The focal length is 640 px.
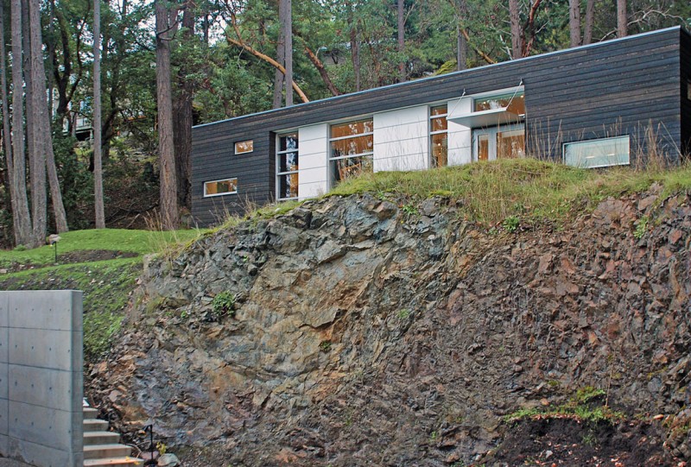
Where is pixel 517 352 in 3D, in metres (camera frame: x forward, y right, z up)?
(7.49, 2.03, -1.40)

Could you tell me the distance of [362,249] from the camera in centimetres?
920

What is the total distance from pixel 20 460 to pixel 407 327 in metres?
5.56

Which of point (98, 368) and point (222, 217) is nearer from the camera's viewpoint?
point (98, 368)

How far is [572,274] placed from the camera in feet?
24.8

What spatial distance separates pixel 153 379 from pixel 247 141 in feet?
28.6

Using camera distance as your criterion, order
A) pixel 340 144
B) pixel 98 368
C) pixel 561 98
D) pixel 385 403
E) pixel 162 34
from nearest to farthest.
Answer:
pixel 385 403
pixel 98 368
pixel 561 98
pixel 340 144
pixel 162 34

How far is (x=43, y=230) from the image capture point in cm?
1911

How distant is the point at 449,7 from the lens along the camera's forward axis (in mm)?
25656

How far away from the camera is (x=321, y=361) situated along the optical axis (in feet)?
28.8

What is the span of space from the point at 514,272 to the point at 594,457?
2425 mm

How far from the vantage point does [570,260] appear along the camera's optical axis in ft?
25.2

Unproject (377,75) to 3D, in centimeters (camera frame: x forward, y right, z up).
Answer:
(2731, 139, 679)

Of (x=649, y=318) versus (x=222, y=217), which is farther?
(x=222, y=217)

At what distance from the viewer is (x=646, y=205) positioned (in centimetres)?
738

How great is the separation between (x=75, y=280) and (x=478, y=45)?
62.0 ft

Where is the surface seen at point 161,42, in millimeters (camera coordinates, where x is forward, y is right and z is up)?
(21297, -6144, 6390)

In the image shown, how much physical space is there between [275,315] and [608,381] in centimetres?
468

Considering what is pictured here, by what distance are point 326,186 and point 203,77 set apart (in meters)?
9.92

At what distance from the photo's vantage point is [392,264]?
8.95m

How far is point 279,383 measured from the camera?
351 inches

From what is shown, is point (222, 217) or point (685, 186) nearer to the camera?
point (685, 186)

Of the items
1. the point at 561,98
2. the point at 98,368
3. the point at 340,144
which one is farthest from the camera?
the point at 340,144
